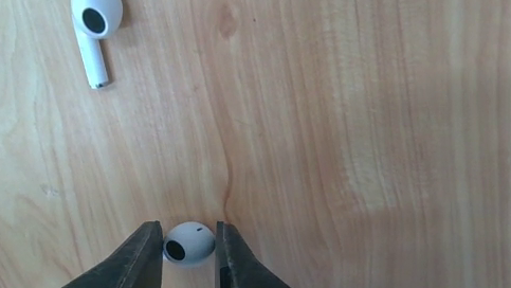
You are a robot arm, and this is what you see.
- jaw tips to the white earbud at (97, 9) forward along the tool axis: 0.031 meters
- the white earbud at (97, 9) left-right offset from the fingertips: left 0.022 meters
